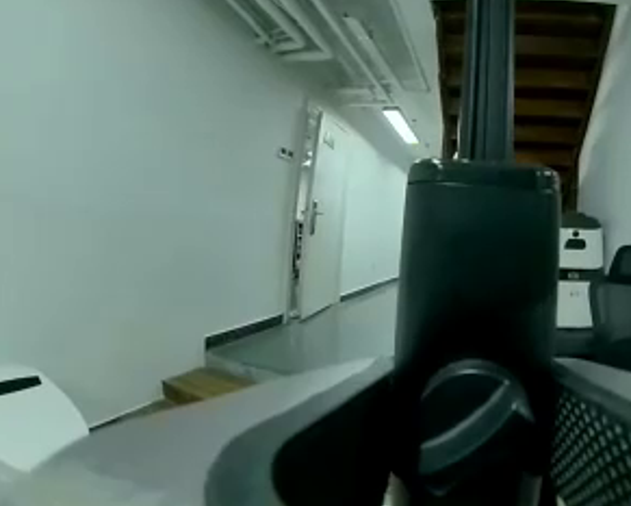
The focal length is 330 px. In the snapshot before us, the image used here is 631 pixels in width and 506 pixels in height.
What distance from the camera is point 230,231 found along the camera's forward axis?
2485 millimetres

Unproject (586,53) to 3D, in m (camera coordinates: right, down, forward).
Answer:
(1.734, -1.346, 1.408)

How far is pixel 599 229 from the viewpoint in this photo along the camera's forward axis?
5.390ft

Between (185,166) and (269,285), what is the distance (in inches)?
50.20

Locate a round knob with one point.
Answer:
(469, 415)

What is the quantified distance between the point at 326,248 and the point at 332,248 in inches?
5.61

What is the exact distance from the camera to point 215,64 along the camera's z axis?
2.05 m

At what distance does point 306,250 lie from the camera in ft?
10.98

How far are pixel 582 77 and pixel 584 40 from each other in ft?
1.00

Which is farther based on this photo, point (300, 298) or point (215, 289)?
point (300, 298)

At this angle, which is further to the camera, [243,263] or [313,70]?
[313,70]

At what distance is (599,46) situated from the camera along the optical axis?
1329mm

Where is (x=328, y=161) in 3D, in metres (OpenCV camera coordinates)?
(0.107, -0.958, 3.493)

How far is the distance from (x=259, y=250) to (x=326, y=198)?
110.3cm

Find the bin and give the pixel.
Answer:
[16, 415]

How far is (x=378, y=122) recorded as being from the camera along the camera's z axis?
3.87 meters

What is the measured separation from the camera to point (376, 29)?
2131 mm

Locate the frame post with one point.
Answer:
[482,281]

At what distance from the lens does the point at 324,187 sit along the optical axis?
350.3 centimetres

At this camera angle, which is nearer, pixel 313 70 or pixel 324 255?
pixel 313 70
